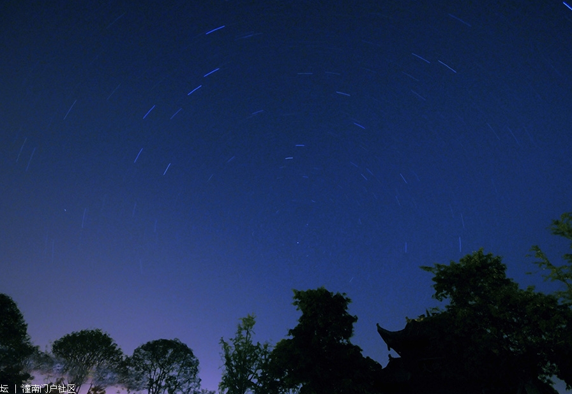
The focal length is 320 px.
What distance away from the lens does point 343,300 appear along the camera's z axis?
25.7 meters

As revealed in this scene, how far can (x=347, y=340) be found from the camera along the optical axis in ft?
79.8

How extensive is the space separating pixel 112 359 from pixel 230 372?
2295 centimetres

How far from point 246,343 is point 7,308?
23.5 metres

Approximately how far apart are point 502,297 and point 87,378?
147 ft

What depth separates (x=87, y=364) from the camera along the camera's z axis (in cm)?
3950

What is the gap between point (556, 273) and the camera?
51.9 ft

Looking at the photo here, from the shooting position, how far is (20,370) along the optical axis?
31.9 m

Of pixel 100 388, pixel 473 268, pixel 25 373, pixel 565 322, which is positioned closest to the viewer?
pixel 565 322

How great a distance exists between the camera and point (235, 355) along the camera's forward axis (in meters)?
29.2

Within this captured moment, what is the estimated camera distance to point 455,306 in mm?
23834

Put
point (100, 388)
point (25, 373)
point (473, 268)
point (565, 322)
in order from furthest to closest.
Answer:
point (100, 388) > point (25, 373) > point (473, 268) > point (565, 322)

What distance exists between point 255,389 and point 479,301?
19535 millimetres

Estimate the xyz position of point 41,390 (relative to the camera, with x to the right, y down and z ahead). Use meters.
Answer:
(-26.75, 21.22, 34.33)

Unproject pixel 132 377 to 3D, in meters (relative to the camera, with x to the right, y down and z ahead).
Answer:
(-20.53, 24.07, 42.15)

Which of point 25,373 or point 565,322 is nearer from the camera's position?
point 565,322

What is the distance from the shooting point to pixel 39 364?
3703 centimetres

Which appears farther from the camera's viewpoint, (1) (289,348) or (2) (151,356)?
(2) (151,356)

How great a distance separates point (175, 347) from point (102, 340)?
9.48 m

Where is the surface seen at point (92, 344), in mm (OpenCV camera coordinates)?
(-25067, 19107, 40636)

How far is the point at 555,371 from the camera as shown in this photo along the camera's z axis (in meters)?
21.0

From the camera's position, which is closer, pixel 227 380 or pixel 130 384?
pixel 227 380

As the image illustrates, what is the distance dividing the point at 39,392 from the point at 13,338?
27.9ft
